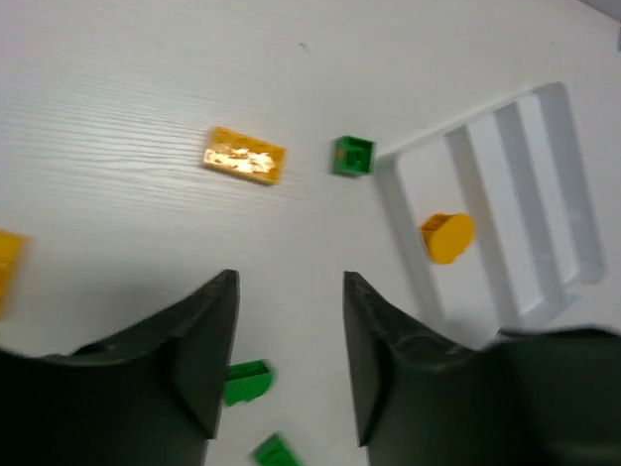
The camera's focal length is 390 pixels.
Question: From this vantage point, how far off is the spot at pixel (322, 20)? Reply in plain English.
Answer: The spot at pixel (322, 20) appears at a camera distance of 0.355 metres.

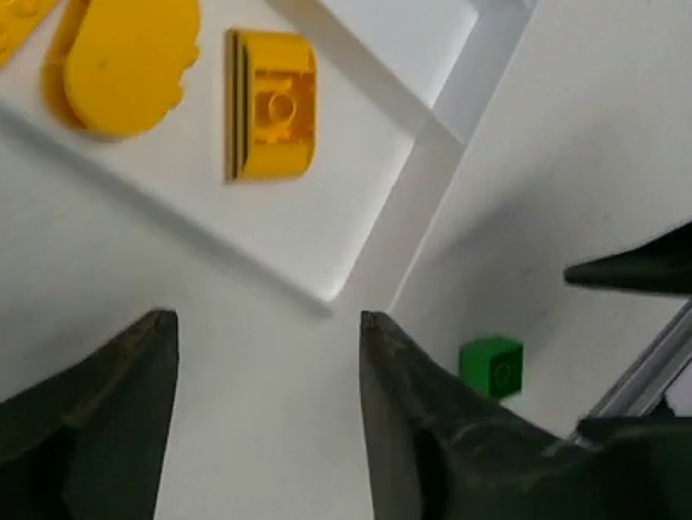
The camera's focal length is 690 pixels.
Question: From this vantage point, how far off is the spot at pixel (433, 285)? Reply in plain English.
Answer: The spot at pixel (433, 285) appears at a camera distance of 0.375 metres.

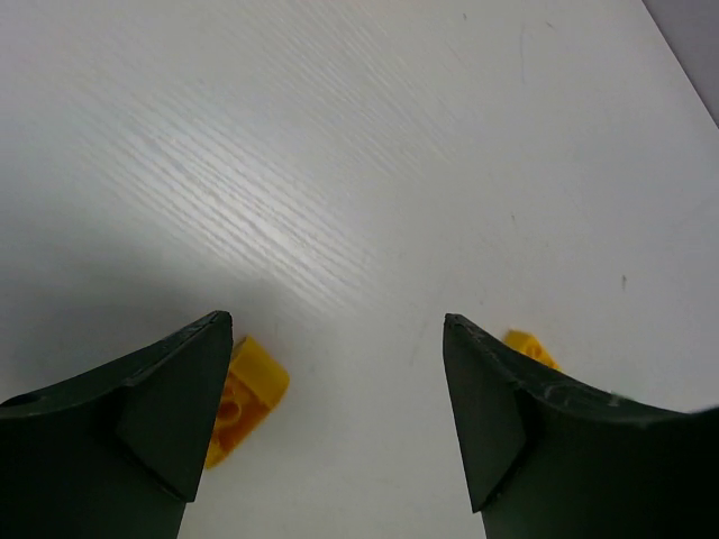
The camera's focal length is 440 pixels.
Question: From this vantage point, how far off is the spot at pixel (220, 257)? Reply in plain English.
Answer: The spot at pixel (220, 257) appears at a camera distance of 0.216 metres.

